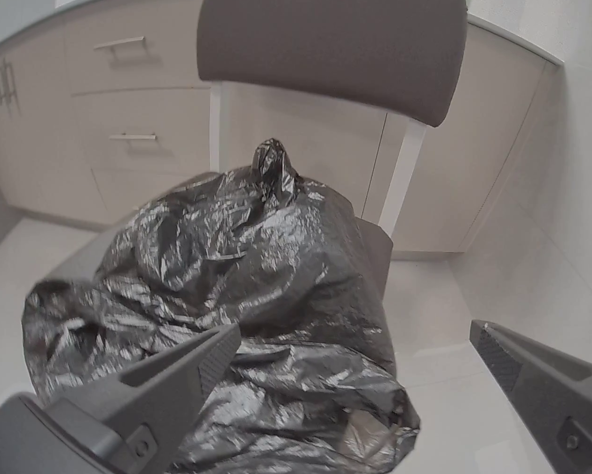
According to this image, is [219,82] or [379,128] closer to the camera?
[219,82]

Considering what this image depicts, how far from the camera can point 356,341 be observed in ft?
0.605

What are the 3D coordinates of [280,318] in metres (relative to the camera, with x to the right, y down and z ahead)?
(-0.013, 0.061, 0.184)

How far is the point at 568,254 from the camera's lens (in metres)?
0.327

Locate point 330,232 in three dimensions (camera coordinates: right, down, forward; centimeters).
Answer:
(2.8, -0.3, 19.7)

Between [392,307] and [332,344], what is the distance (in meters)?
0.644

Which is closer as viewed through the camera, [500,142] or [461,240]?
[500,142]

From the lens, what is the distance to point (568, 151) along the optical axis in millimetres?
305

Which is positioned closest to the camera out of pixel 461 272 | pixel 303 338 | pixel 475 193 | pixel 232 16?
pixel 303 338

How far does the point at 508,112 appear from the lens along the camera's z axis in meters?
0.393

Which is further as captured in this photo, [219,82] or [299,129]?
[299,129]

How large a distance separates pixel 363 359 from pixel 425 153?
1.722ft

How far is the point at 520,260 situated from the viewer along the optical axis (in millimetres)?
480

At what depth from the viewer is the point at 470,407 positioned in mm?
484

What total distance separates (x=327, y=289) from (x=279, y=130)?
0.437 metres

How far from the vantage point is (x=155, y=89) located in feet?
1.534

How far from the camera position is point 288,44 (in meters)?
0.257

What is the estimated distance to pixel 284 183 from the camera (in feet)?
0.871

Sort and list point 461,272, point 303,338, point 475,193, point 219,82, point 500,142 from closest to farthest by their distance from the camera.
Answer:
point 303,338
point 219,82
point 500,142
point 475,193
point 461,272

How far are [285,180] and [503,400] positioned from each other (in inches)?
32.86

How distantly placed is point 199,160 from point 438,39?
567mm

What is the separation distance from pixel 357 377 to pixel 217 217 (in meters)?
0.223

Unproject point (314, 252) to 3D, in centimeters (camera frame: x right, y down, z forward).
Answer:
(1.3, 1.2, 18.1)
